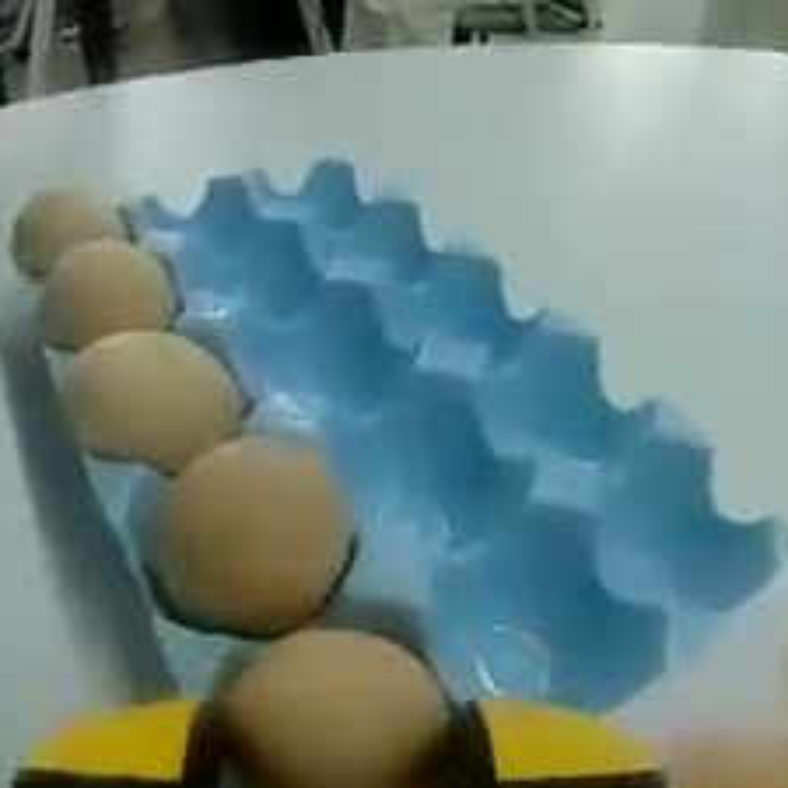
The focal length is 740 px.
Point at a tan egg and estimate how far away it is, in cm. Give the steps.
Pixel: (250, 530)
Edges: (159, 515), (348, 555)
Span in pixels = √((348 - 159)² + (555 - 515)²) = 193 px
Physical span ≈ 3.7 cm
Depth = focal length × physical span / span in pixels = 740 × 3.7 / 193 = 14.2 cm
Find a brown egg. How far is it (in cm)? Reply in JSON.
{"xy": [337, 719], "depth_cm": 10.5}
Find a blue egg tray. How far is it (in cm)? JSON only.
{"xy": [541, 527], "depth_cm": 15.7}
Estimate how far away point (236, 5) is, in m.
1.925
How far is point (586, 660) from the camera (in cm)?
13.6
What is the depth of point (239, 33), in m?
2.024
